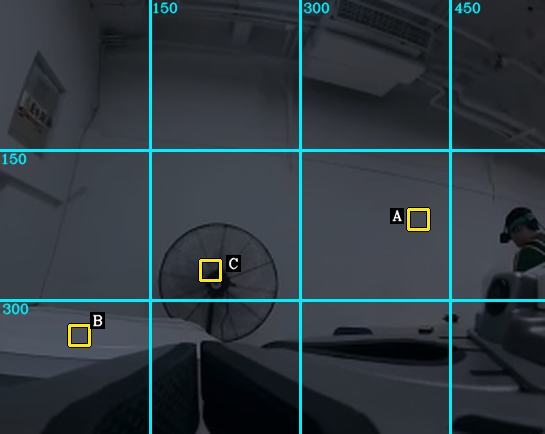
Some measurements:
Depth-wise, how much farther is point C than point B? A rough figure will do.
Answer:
139 centimetres
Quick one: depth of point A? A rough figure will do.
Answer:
262 centimetres
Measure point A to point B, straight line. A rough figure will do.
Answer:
281 centimetres
